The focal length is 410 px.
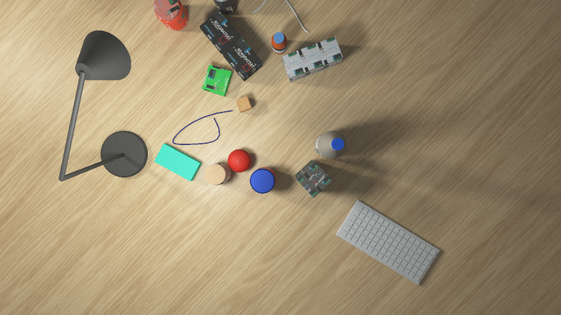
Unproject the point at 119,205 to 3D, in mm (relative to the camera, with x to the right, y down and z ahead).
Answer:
(-514, 155, 1309)

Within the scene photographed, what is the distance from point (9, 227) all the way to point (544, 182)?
5.577 ft

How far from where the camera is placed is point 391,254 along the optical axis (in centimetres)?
128.1

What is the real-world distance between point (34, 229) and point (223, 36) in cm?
86.1

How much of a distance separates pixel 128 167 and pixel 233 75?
43.9cm

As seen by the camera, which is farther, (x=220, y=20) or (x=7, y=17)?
(x=7, y=17)

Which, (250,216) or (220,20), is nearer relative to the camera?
(220,20)

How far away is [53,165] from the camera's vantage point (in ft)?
4.300

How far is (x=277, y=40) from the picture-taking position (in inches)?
46.34

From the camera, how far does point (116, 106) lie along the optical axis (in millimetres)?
1302

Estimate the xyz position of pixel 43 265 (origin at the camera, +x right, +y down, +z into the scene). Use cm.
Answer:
(-76.1, 34.9, 131.8)

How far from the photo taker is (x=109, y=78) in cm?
94.2

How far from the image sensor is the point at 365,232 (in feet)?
4.193

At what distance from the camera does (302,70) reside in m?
1.195

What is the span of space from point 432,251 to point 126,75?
101.6 cm

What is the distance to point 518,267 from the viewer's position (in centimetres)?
128.8
